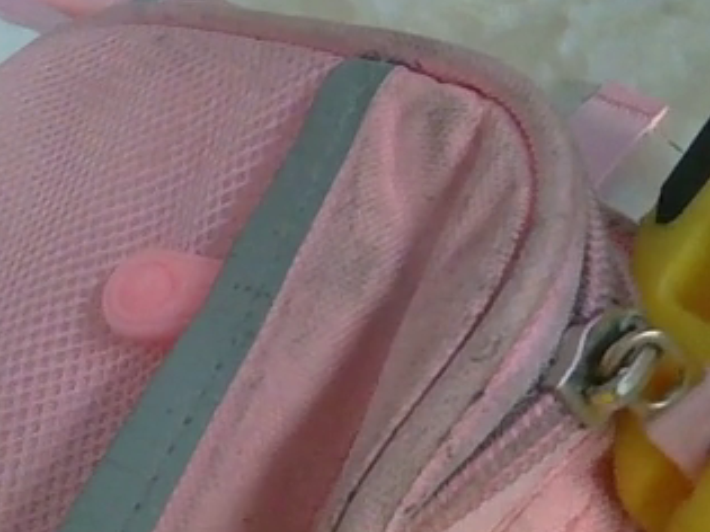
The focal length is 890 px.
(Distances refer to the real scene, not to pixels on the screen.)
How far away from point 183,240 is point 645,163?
24.5cm

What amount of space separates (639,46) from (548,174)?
295mm

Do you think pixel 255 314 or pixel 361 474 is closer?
pixel 361 474

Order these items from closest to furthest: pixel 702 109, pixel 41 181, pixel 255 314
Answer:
pixel 255 314, pixel 41 181, pixel 702 109

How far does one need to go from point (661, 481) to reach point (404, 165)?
0.050m

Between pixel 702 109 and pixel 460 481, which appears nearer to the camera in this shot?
pixel 460 481

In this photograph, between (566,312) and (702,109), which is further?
(702,109)

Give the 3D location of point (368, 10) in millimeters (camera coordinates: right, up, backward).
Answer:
(5, 108, -384)

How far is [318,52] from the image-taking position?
5.42 inches

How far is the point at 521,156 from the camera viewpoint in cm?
11.0

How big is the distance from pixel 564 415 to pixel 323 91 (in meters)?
0.061

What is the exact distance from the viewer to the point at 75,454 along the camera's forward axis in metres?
0.113

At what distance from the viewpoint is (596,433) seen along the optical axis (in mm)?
103

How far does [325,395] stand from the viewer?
10.7 centimetres

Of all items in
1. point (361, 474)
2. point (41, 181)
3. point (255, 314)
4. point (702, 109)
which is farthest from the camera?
point (702, 109)

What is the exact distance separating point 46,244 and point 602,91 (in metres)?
0.272

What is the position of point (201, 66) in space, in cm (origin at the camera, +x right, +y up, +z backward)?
(-2.5, 3.2, -14.6)

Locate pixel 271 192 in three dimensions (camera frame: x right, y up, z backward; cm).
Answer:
(-1.2, 1.0, -12.2)

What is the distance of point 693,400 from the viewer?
96 millimetres

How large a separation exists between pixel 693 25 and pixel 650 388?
0.326 m

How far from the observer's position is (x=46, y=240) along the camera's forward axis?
0.134m

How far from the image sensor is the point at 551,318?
96mm

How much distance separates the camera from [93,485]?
10.2cm
